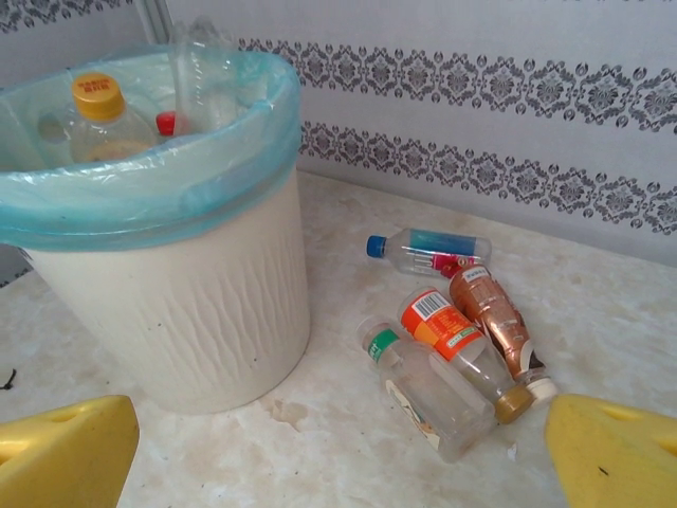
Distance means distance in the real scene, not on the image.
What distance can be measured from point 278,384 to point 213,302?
0.172 metres

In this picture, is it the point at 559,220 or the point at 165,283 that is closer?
the point at 165,283

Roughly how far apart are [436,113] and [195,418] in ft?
1.706

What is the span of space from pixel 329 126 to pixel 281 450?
21.14 inches

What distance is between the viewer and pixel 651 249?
56.9cm

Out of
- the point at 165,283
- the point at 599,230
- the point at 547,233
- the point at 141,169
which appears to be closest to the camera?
the point at 141,169

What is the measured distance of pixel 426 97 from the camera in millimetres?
614

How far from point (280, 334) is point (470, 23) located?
0.452 meters

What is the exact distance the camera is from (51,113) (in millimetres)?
381

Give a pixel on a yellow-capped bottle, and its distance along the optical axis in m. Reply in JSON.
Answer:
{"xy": [101, 111], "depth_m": 0.287}

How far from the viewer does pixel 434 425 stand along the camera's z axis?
0.368 m

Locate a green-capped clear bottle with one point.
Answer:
(423, 386)

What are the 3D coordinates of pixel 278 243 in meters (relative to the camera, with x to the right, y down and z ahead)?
(-0.050, -0.012, 0.349)

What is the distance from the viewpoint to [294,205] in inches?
13.85

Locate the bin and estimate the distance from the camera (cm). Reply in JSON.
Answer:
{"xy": [180, 307], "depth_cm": 31.4}

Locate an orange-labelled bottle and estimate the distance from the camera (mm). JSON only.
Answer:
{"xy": [453, 333], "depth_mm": 425}

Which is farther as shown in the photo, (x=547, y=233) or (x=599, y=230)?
(x=547, y=233)

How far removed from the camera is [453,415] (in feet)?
1.220

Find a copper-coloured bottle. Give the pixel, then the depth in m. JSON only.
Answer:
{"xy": [495, 318], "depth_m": 0.443}

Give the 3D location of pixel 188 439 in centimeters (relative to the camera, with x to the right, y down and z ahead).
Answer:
(-15.2, 18.4, 42.0)

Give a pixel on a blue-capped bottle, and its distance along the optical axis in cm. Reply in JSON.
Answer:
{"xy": [428, 252], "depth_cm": 54.9}

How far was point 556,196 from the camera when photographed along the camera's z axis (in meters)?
0.596

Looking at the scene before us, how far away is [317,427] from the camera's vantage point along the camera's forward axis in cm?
42.0
